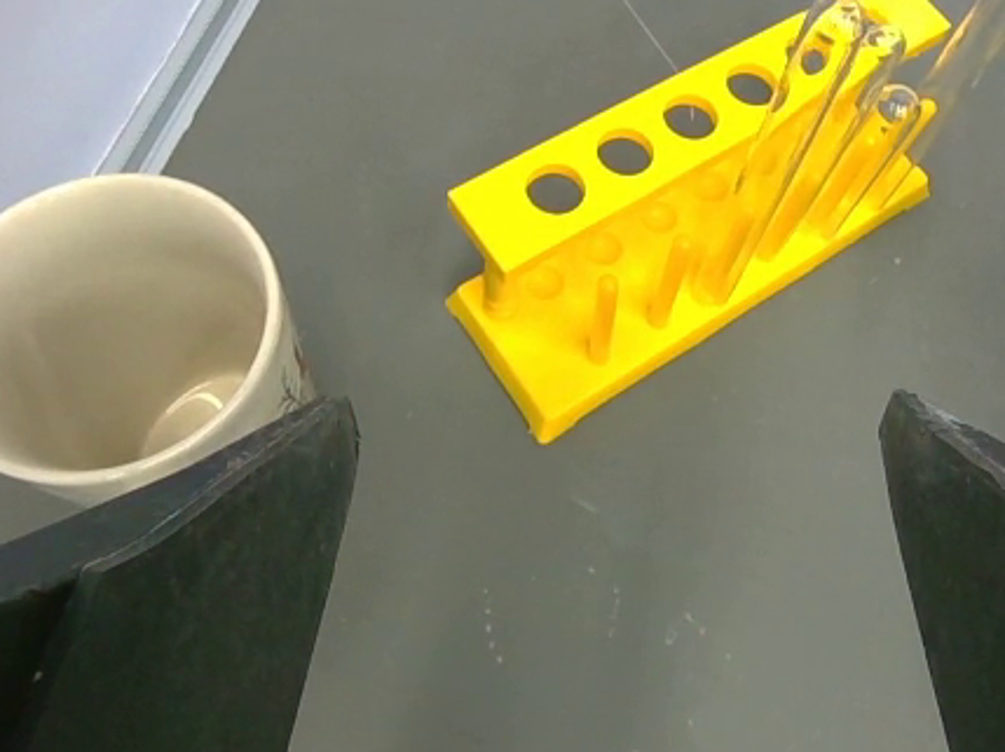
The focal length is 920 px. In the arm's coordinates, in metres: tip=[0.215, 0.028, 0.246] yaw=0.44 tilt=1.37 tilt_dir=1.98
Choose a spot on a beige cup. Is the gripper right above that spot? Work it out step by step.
Beige cup: pixel (106, 340)
Where the gripper would land: (544, 635)
Offset right in the image ≈ -0.154 m
Offset up in the image ≈ 0.080 m
Image right, in the arm's axes = (cos(yaw), sin(yaw)) = (cos(0.44), sin(0.44)) = (0.905, 0.426)
Image up, in the arm's axes = (-sin(yaw), cos(yaw)) = (-0.426, 0.905)
Move = offset right × image right + offset up × image up = -0.154 × (0.905, 0.426) + 0.080 × (-0.426, 0.905) = (-0.173, 0.007) m
New position = tip + move = (0.215, 0.028) + (-0.173, 0.007) = (0.042, 0.035) m
Distance to move = √((-0.173)² + 0.007²) = 0.173 m
Lined up (within 0.02 m)? 0.173 ≥ 0.02, so no
